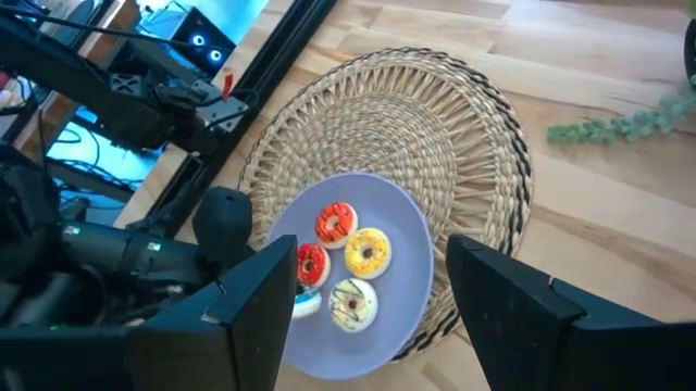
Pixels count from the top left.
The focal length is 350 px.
sensor-to-surface at (380, 280) distance = 334 mm
closer to viewer the surface at (256, 188) vs the surface at (114, 272) = the surface at (114, 272)
the surface at (365, 70) observed depth = 464 mm
the surface at (605, 102)/the surface at (141, 130) farther from lens = the surface at (141, 130)
the surface at (380, 178) distance to camera = 354 mm
the surface at (256, 188) to the surface at (365, 70) straight line = 217 mm
